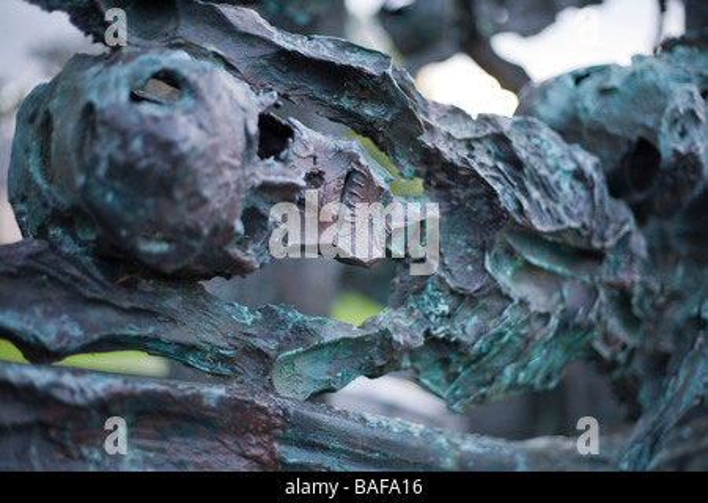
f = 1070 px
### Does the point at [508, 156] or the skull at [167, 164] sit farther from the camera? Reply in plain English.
The point at [508, 156] is the farther one.

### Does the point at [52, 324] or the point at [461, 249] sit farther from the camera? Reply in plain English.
The point at [461, 249] is the farther one.

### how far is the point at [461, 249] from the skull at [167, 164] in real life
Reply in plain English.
~36.1 cm

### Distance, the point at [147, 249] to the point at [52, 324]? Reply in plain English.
Straight line: 10.0 cm.

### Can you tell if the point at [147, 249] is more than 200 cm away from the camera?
no

